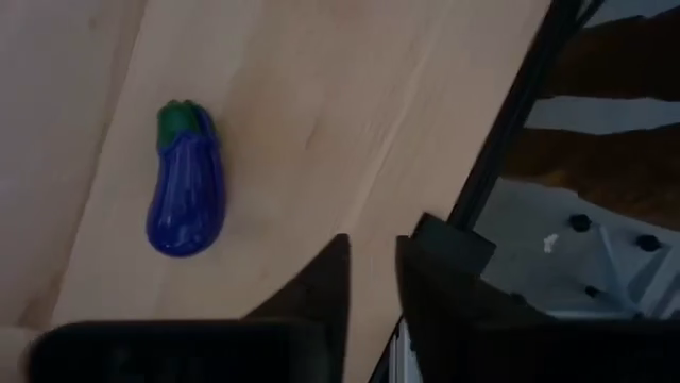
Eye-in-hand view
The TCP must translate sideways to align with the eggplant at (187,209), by 8.3 cm left.
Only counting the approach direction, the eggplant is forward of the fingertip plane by 5.2 cm.
